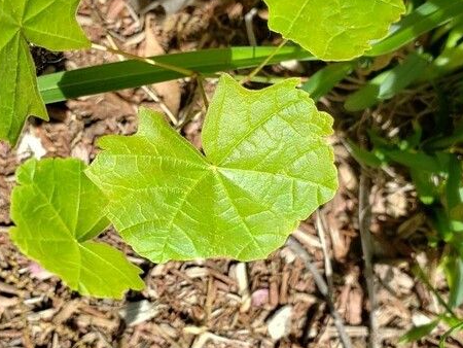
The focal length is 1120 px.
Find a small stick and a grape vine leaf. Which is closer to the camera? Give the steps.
Small stick: pixel (367, 264), depth: about 54.0 cm
Grape vine leaf: pixel (223, 178), depth: about 39.2 cm
Comparison: 39.2 < 54.0
Closer to the camera: grape vine leaf
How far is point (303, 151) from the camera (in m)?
0.388
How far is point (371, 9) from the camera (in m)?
0.394
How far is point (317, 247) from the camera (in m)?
0.545
